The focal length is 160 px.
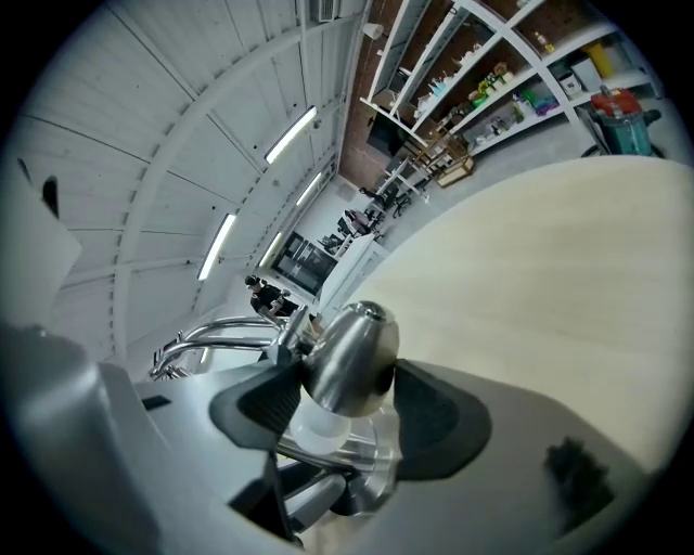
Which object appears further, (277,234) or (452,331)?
(277,234)

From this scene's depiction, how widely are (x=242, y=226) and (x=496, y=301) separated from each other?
4219 mm

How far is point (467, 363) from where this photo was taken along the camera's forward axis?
140 mm

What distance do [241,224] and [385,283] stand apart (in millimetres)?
3860

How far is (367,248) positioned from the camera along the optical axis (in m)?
0.992

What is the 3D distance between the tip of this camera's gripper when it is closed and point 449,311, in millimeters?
177

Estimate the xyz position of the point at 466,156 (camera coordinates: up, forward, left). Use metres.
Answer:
(1.780, 1.743, -1.687)

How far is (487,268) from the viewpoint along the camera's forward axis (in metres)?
0.184

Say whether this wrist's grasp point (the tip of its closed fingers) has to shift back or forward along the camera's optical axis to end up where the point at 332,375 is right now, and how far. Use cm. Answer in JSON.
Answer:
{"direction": "back", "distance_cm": 4.0}

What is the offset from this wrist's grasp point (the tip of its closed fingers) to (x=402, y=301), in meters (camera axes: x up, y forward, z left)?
(0.005, 0.224, -0.116)

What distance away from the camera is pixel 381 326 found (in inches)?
2.75

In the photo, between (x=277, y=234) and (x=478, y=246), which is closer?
(x=478, y=246)

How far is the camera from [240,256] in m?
3.928

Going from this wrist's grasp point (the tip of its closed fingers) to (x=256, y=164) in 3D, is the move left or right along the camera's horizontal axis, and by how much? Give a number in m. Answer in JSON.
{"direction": "left", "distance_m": 1.673}

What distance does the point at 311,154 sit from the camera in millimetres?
3861

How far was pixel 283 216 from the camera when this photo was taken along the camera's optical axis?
4.648 meters

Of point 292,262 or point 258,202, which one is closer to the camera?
point 258,202

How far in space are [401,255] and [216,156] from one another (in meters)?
2.661

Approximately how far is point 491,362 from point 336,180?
6.082 m

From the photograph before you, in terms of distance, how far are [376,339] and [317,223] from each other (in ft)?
17.422

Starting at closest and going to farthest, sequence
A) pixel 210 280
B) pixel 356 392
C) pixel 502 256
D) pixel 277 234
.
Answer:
pixel 356 392 → pixel 502 256 → pixel 210 280 → pixel 277 234

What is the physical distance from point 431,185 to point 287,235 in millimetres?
4187

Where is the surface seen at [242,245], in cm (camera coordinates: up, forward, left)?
(87.0, 374.2, 279.4)

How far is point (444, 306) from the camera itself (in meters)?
0.223

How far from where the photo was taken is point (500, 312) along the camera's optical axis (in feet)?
0.453

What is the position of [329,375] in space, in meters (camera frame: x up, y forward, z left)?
(-0.044, 0.067, 0.010)

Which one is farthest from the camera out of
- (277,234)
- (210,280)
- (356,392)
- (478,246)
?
(277,234)
